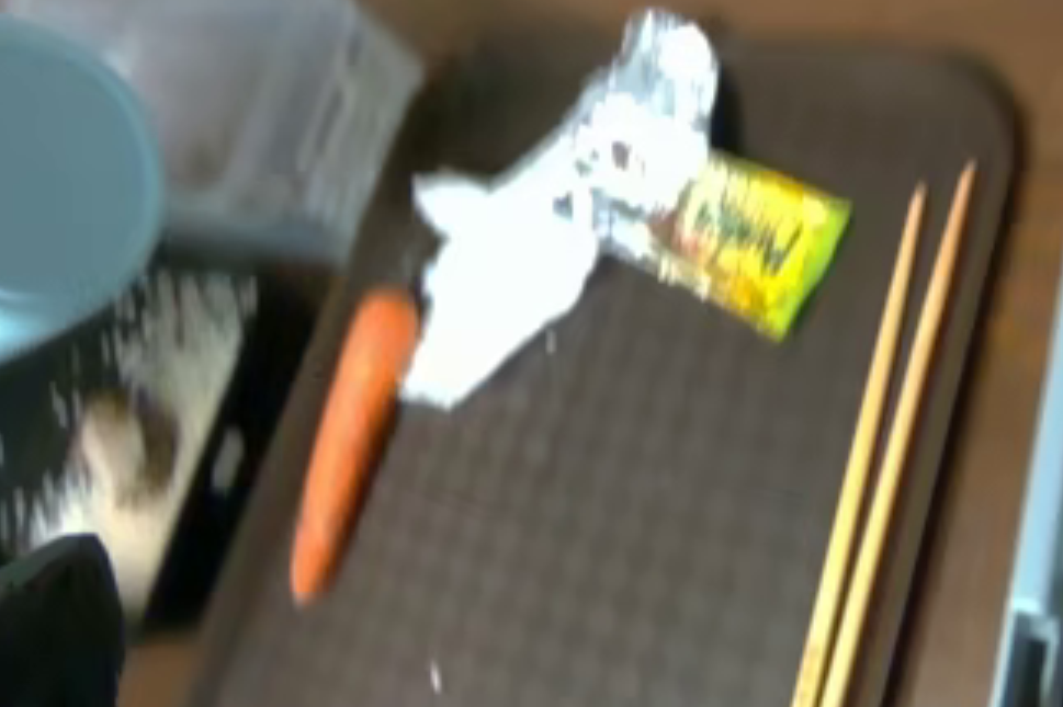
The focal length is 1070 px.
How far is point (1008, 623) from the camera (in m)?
0.252
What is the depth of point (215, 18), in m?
0.583
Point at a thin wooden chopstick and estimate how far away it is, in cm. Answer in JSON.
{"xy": [956, 215], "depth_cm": 39.6}
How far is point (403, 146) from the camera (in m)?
0.530
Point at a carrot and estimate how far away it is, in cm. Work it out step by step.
Position in the image: (386, 320)
Endpoints: (295, 595), (397, 289)
Apparent size = sqrt((397 - 295)^2 + (595 - 289)^2) = 323 px
Actual size ≈ 13.9 cm
Distance = focal length * actual size / apparent size = 1070 * 13.9 / 323 = 46.0 cm
